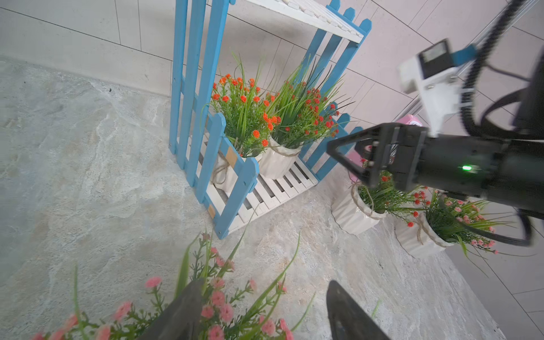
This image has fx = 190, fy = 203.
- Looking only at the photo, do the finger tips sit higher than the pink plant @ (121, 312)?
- Yes.
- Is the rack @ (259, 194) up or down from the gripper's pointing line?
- Go down.
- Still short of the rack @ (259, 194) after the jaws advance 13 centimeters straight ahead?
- Yes
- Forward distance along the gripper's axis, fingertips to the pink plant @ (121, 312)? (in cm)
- The pink plant @ (121, 312): 0.9 centimeters.
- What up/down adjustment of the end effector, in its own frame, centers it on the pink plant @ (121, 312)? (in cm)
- Shift 3.9 centimeters down.
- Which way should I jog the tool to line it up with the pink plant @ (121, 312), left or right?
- My answer: left.
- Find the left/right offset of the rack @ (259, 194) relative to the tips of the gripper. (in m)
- Estimate: 0.012 meters to the left.
